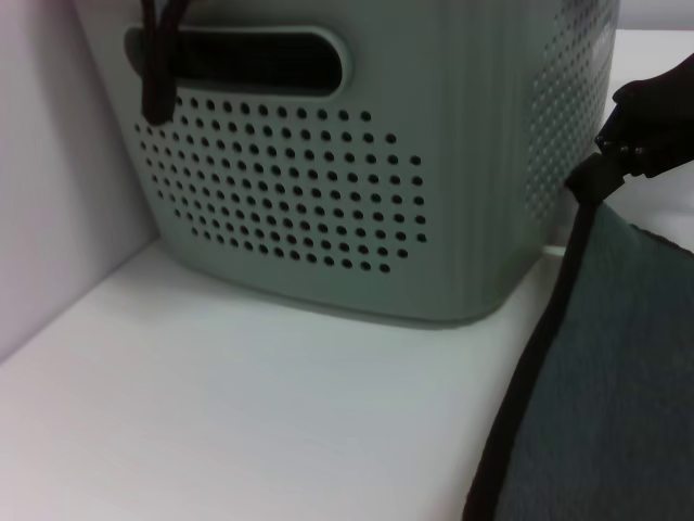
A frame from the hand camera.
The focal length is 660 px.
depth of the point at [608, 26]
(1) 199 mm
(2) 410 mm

2

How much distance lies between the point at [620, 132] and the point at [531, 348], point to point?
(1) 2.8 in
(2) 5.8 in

2

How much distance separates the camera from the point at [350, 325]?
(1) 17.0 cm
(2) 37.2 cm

2

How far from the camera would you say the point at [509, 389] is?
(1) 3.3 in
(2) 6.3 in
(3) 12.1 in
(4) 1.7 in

3

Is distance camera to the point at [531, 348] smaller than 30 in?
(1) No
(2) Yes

2

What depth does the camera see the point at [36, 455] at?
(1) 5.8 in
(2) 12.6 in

2

